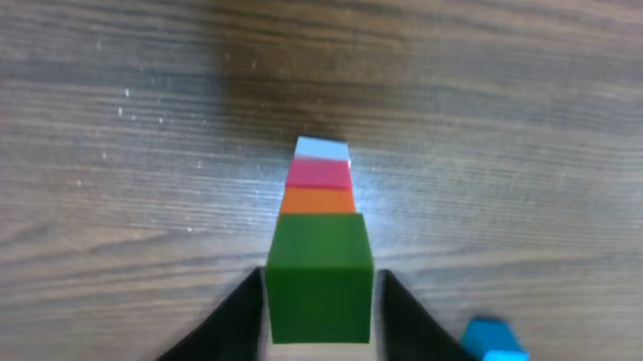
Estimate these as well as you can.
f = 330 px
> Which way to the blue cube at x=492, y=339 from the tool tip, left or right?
Right.
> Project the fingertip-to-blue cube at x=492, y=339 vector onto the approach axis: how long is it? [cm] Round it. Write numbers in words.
Six centimetres.
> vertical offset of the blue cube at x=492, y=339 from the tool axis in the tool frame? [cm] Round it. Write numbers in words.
Eleven centimetres down.
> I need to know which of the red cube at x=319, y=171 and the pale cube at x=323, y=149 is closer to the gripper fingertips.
The red cube.
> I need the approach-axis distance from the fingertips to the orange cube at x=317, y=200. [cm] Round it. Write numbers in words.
Two centimetres.
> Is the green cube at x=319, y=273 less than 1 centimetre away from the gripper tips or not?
No.
